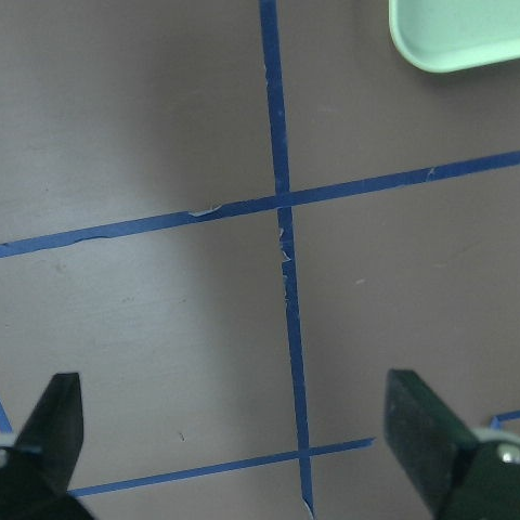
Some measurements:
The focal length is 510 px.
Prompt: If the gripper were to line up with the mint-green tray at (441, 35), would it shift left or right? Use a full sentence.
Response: Measured against the claw, the mint-green tray at (441, 35) lies right.

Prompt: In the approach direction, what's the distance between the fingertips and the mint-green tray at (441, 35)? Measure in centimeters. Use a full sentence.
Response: Moving straight along its axis, the tool tip reaches the level of the mint-green tray at (441, 35) after 17.8 cm.

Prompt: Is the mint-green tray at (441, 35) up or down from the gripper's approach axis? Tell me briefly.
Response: You'd move up.

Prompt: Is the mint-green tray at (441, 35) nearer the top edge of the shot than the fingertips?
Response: Yes.

